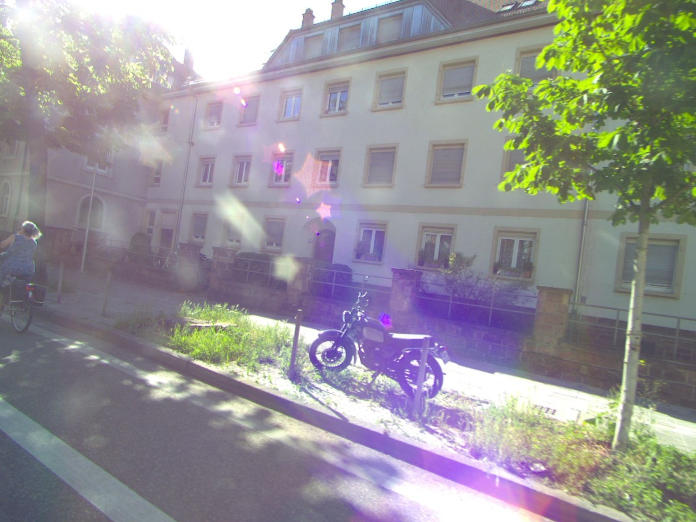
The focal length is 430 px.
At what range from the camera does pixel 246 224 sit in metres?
21.1

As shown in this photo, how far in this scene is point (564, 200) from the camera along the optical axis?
4933 millimetres

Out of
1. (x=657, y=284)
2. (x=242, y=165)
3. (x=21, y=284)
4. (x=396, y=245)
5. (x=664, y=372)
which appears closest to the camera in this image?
(x=21, y=284)

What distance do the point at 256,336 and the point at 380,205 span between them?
11.0m

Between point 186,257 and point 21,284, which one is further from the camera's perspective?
point 186,257

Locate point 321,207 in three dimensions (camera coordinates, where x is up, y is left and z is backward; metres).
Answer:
(2.22, 1.16, -18.68)

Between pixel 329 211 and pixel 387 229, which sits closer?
pixel 387 229

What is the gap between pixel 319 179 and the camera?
1925 centimetres

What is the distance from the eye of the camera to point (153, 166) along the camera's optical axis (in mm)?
25904

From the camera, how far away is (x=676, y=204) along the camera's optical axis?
4158 mm

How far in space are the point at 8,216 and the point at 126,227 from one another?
557cm

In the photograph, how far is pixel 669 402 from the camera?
698 centimetres

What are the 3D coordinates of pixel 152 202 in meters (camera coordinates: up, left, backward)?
(3.37, 11.76, -25.51)

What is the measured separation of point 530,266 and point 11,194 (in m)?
25.1

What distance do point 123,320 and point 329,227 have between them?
12175 millimetres

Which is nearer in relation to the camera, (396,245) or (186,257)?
(186,257)

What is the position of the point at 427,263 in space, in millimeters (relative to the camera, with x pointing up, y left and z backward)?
(-95, -2918, -15989)

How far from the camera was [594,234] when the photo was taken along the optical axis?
13117 millimetres

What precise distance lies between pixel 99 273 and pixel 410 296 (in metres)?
13.2

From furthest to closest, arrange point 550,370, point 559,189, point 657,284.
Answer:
point 657,284 > point 550,370 > point 559,189

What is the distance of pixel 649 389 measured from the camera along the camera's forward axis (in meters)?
7.13

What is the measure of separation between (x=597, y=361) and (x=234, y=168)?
18.8 metres

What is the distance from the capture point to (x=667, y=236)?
480 inches
